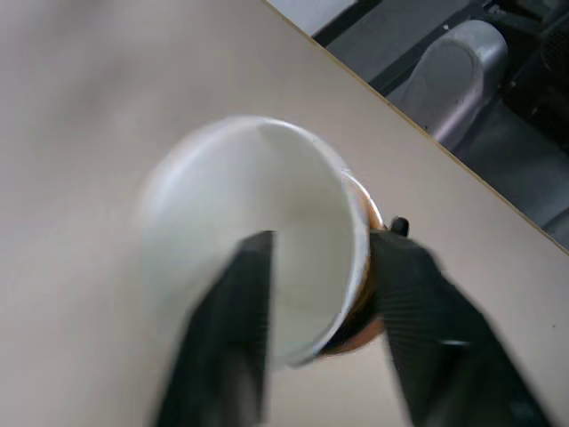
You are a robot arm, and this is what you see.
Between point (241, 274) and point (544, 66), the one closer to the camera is point (241, 274).
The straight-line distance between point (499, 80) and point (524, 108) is 4.3 centimetres.
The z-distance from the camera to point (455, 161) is 24.3 centimetres.
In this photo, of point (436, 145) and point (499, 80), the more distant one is point (499, 80).
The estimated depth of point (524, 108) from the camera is 37.5 centimetres.
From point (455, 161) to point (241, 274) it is 21.7 centimetres.
